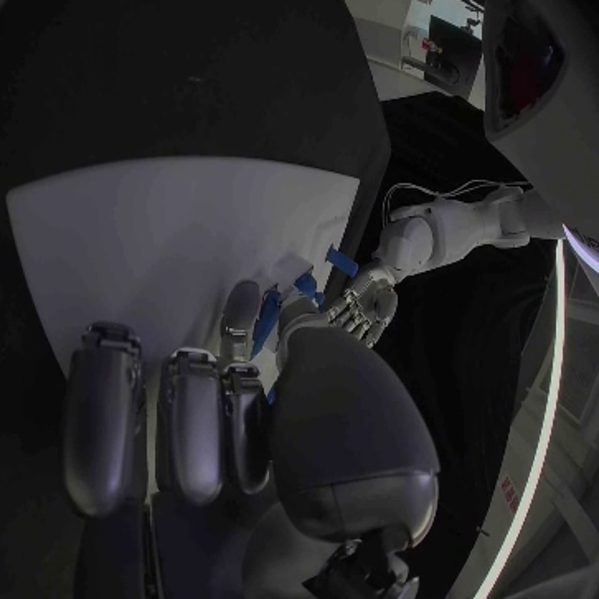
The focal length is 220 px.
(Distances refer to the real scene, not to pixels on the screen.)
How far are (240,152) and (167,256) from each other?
0.168 ft

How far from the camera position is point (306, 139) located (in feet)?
0.487

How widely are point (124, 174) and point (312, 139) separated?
14.1 centimetres

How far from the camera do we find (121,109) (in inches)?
1.59

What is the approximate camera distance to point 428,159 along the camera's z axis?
40.58 inches

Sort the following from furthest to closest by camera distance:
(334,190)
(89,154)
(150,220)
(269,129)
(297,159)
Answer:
(334,190) → (297,159) → (269,129) → (150,220) → (89,154)

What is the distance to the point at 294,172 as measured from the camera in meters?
0.151

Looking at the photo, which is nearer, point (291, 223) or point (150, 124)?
point (150, 124)

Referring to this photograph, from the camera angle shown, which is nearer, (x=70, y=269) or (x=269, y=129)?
(x=70, y=269)

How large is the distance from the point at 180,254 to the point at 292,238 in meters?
0.117

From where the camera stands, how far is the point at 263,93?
0.294 ft

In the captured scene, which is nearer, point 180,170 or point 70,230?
point 70,230

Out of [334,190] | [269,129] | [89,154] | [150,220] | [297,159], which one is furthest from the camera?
[334,190]

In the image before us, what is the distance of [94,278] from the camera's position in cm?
5.1

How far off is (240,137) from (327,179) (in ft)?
0.462

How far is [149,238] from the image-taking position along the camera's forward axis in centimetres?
6.8

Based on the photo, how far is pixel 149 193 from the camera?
0.061 meters

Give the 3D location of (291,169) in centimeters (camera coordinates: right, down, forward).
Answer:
(-0.4, -7.1, 14.5)

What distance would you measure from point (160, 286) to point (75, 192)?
4.8cm

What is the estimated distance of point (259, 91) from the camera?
8.7 centimetres

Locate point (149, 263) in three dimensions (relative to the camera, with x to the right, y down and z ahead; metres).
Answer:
(-0.056, -0.013, 0.071)

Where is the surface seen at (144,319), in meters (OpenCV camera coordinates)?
(-0.064, 0.005, 0.078)

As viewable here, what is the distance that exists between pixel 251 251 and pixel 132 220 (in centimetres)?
8.4
